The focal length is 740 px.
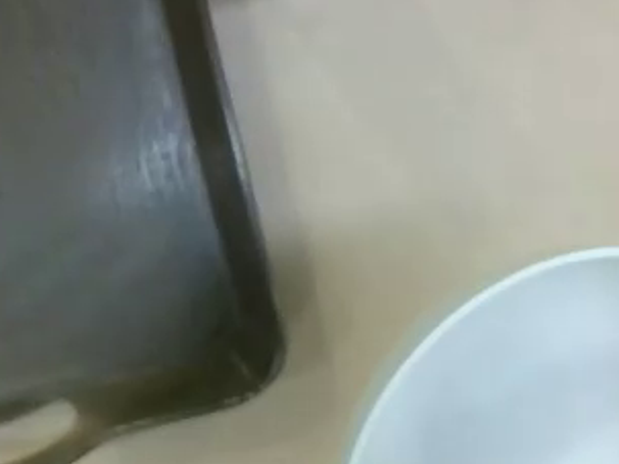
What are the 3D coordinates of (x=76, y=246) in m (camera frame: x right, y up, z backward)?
(-0.103, -0.006, -0.318)

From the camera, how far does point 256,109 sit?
32.3cm

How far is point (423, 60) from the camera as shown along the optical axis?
1.075ft

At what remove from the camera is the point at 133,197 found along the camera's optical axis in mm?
318

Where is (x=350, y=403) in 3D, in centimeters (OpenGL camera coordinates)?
(1.9, -8.0, -34.1)

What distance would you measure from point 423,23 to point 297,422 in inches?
7.59

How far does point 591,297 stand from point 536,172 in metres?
0.206

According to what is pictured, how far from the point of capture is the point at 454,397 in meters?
0.150

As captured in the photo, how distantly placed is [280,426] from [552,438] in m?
0.202

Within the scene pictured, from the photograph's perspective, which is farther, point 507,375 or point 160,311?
point 160,311

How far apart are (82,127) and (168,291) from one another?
0.082m

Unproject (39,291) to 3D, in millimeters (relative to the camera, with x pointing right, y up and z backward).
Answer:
(-121, -27, -319)

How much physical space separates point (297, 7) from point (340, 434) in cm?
19.8

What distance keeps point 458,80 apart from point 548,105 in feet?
0.151

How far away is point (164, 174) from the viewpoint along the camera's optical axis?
0.319 metres

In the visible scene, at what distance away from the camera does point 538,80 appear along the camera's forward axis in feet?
1.094

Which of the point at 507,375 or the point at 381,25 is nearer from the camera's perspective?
the point at 507,375

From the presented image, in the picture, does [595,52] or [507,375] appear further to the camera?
[595,52]

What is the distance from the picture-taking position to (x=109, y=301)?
322 millimetres

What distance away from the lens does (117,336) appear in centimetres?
32.4

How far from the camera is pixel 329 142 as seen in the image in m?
0.328
